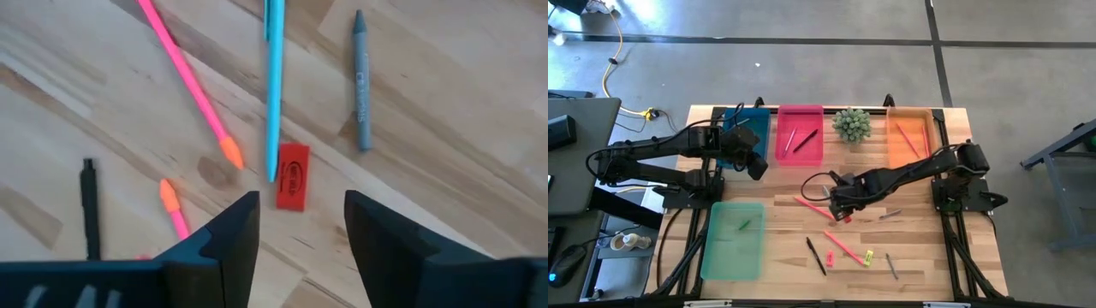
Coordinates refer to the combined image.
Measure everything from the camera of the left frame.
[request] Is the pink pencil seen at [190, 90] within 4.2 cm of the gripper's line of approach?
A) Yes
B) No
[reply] B) No
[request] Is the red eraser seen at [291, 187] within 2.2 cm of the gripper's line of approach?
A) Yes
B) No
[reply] B) No
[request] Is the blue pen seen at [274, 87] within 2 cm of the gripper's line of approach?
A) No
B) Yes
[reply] A) No
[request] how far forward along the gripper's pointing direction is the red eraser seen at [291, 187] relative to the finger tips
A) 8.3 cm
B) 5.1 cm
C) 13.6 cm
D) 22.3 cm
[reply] A) 8.3 cm
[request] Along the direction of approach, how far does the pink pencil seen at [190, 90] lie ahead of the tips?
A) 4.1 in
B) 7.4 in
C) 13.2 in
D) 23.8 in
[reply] A) 4.1 in
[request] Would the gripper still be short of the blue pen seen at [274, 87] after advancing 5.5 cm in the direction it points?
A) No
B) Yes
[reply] B) Yes
